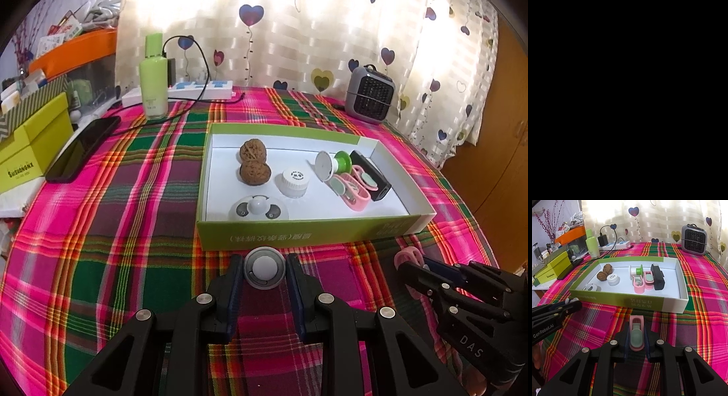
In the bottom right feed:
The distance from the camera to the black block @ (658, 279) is 16.4 cm.
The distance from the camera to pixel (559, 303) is 14.0 cm.
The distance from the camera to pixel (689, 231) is 23.9 cm.
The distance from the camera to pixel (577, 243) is 47.5 cm.
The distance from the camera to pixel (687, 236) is 26.2 cm.
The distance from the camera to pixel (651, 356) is 6.1 cm.
